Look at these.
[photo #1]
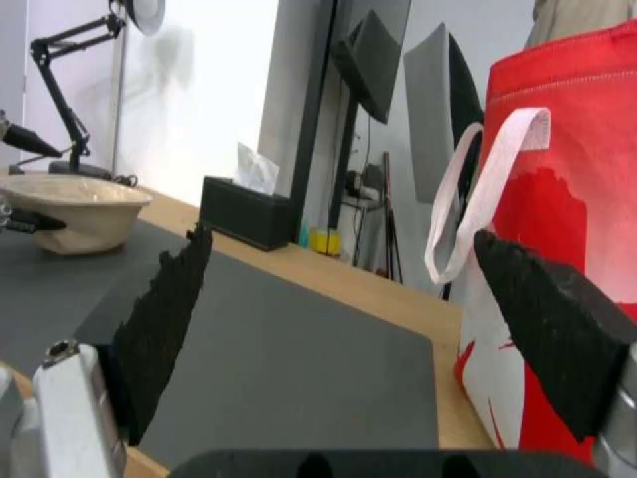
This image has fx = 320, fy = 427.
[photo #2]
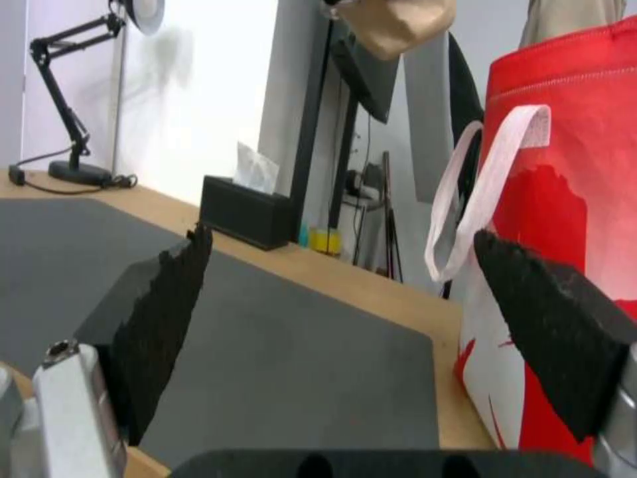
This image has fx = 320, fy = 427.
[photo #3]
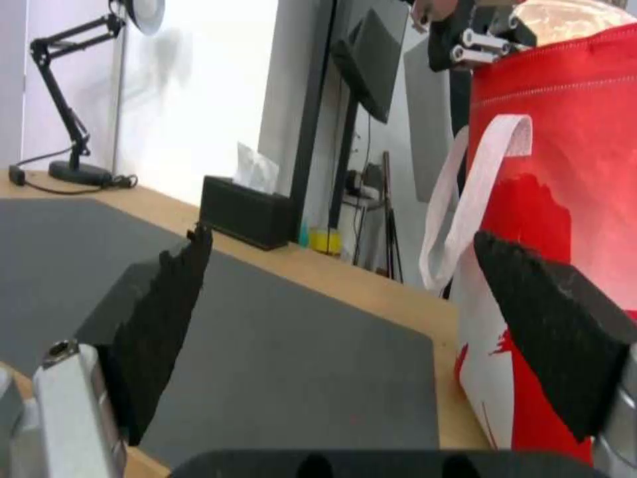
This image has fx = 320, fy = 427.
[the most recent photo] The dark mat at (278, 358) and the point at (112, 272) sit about 10.9 inches from each other.
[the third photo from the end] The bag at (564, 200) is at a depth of 8.5 inches.
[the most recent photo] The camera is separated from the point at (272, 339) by 16.9 inches.
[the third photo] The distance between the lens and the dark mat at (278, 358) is 15.5 inches.
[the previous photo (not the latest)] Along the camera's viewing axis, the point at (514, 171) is 9.7 inches out.
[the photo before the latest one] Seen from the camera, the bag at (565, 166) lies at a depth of 8.5 inches.
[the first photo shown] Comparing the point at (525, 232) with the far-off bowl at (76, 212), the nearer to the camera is the point at (525, 232).
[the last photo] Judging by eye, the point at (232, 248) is 28.0 inches from the camera.
